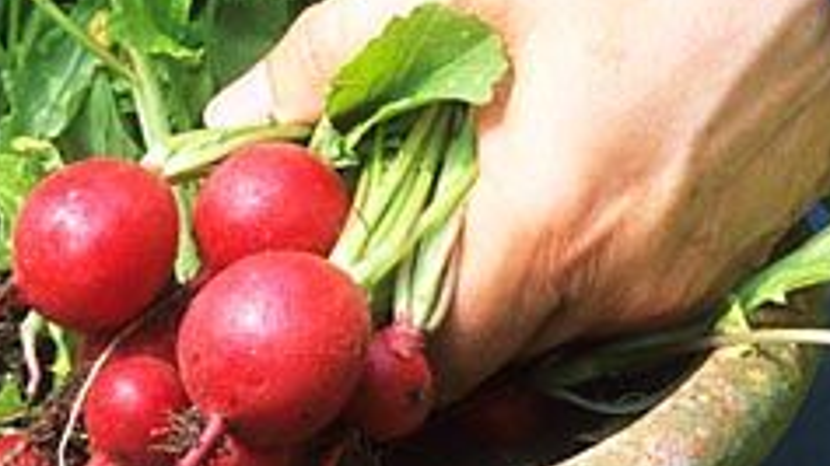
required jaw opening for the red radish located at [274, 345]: 4.0 cm.
